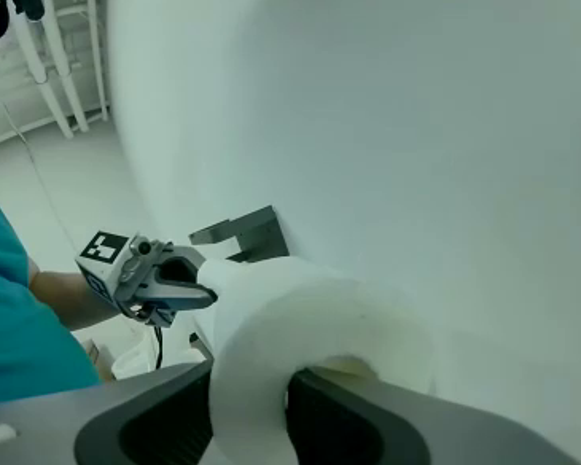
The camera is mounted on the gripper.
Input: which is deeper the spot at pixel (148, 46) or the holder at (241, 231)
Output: spot at pixel (148, 46)
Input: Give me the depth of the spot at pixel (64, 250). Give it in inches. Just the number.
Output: 64.6
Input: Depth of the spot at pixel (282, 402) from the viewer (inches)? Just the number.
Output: 3.5
